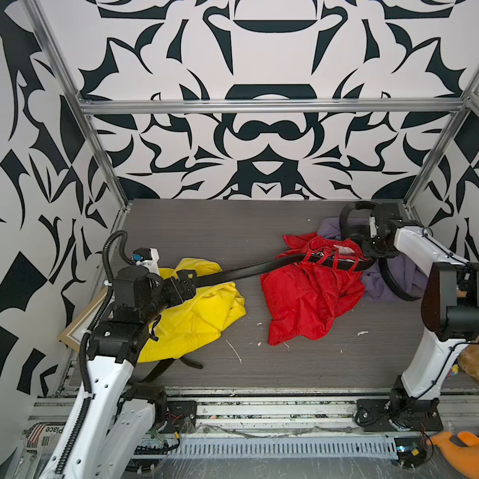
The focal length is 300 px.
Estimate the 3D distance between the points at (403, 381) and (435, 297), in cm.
26.3
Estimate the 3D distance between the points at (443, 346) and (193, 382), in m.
0.598
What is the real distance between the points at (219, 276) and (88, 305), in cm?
42.2
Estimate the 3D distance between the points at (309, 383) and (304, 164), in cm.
74.1
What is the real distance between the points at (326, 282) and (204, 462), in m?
0.530
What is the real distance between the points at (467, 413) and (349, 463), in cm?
34.2
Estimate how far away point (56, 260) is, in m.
0.867
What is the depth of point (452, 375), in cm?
80.3
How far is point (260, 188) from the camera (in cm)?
122.8
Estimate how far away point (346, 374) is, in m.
0.825
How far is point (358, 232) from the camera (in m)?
0.923
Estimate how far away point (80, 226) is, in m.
0.988
